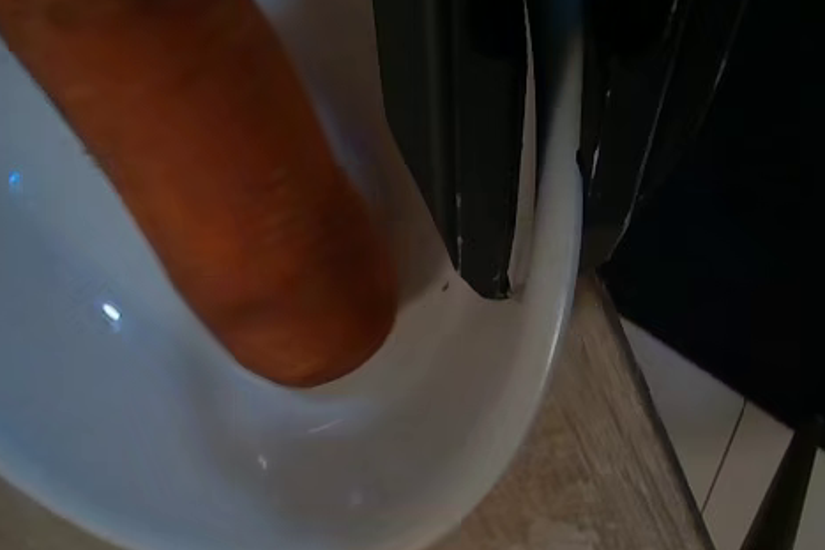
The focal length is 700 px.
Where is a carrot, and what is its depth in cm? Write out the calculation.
Pixel: (232, 167)
Endpoints: (108, 179), (286, 52)
Size in pixels = sqrt((286 - 108)^2 + (179 - 52)^2) = 219 px
Physical size ≈ 3.8 cm
Depth = focal length * physical size / size in pixels = 700 * 3.8 / 219 = 12.1 cm
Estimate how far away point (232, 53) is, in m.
0.109
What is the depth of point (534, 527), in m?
0.199
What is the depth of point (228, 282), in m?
0.127
